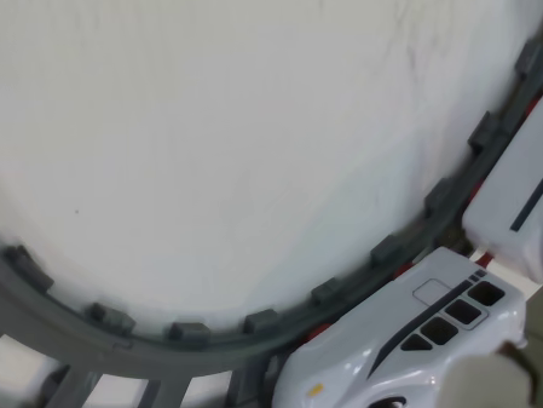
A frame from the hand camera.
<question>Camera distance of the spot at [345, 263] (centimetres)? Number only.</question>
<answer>15.9</answer>
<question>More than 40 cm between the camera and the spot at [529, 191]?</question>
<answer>No.</answer>
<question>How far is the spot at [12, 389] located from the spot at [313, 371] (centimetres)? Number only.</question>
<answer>8.8</answer>
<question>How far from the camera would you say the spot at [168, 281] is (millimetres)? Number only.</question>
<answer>117</answer>
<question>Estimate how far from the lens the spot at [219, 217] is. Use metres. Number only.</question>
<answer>0.122</answer>
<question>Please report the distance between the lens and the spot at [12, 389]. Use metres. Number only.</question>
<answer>0.088</answer>
